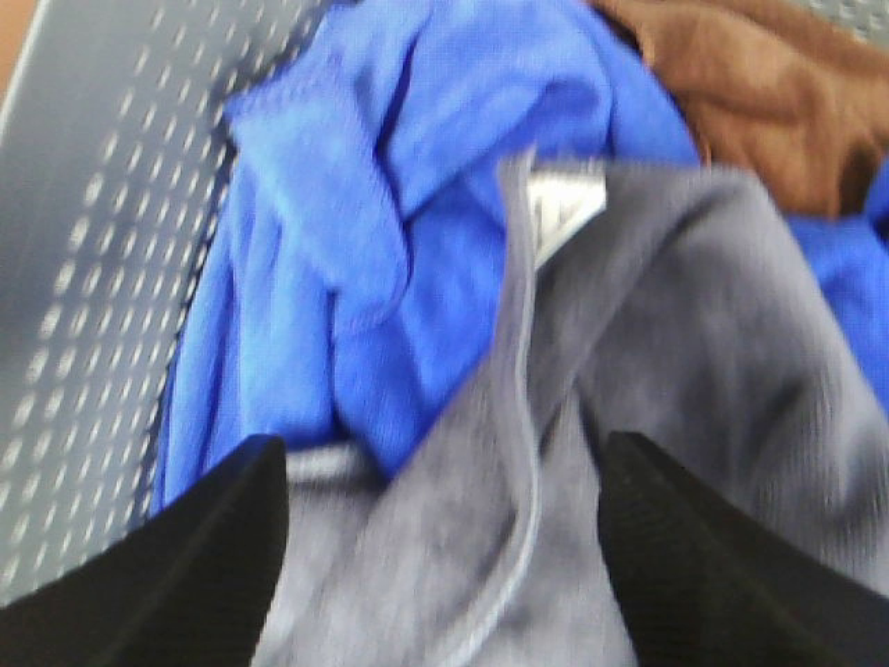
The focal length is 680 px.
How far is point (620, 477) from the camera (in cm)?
10.9
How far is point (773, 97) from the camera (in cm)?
23.9
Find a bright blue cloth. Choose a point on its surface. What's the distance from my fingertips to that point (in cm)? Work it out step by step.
Where the fingertips would meet: at (441, 483), depth ≈ 12.1 cm
Bright blue cloth: at (377, 210), depth ≈ 19.6 cm
Ahead = object depth - fingertip depth = 19.6 - 12.1 = 7.5 cm
Right of the fingertips ≈ -1.8 cm
Down from the fingertips ≈ -5.8 cm
Distance = sqrt(ahead^2 + right^2 + down^2) = sqrt(7.5^2 + (-1.8)^2 + (-5.8)^2) = 9.7 cm
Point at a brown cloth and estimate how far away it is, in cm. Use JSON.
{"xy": [764, 84], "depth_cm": 23.8}
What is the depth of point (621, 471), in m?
0.109
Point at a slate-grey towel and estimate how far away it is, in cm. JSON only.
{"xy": [652, 403], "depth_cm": 19.8}
